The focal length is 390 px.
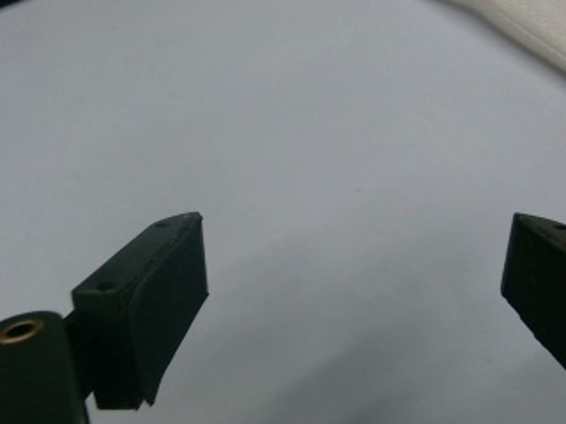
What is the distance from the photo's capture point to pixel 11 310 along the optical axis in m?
0.17

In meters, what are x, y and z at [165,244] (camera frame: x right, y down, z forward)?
(-0.023, 0.007, 0.079)

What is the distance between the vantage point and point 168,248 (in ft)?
0.26

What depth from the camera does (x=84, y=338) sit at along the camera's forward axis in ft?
0.22

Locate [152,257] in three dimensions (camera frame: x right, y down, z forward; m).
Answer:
(-0.024, 0.009, 0.075)

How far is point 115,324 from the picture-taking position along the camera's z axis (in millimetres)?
65

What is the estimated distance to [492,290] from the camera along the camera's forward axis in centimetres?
13.3

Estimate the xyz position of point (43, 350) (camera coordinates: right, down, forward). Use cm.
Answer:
(-3.4, 2.0, 5.8)

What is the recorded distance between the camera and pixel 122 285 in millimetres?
66

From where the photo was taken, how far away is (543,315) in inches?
3.07

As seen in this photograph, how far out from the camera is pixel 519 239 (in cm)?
8.5

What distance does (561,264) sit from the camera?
0.237 ft
